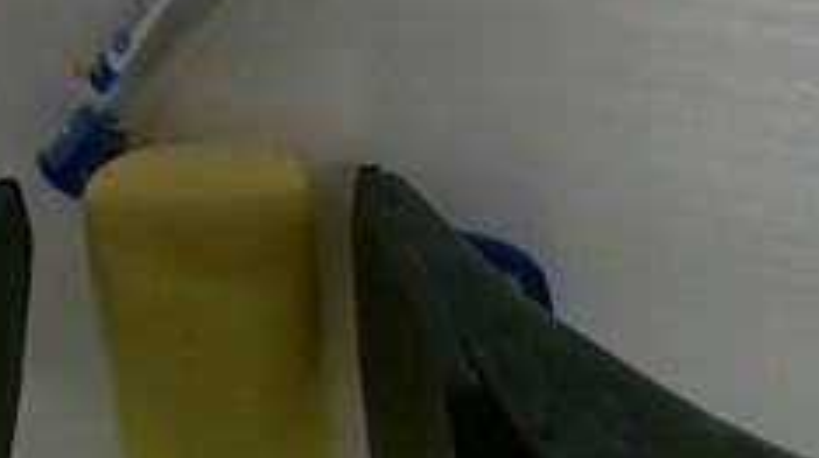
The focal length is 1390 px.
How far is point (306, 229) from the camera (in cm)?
14.2
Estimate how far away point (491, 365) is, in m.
0.092
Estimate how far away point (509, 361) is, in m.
0.093
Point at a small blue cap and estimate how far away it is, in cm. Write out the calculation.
Position in the image: (85, 141)
Endpoints: (49, 182), (111, 120)
Apparent size = sqrt((111 - 49)**2 + (182 - 120)**2) = 88 px
Actual size ~ 1.0 cm
Depth = focal length * actual size / apparent size = 1390 * 1.0 / 88 = 15.8 cm
